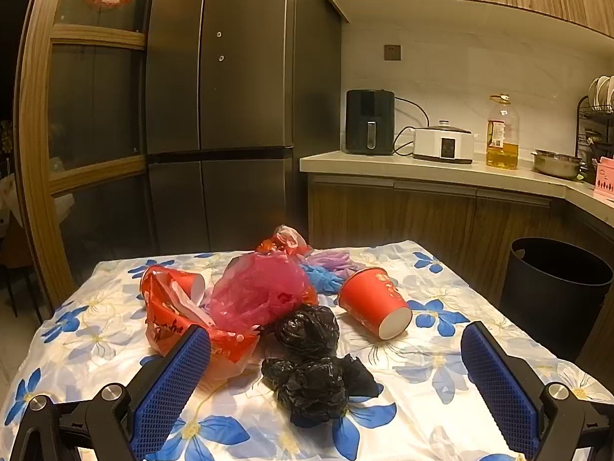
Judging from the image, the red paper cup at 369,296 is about ten centimetres long.
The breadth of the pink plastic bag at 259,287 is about eight centimetres.
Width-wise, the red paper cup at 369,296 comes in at six centimetres.
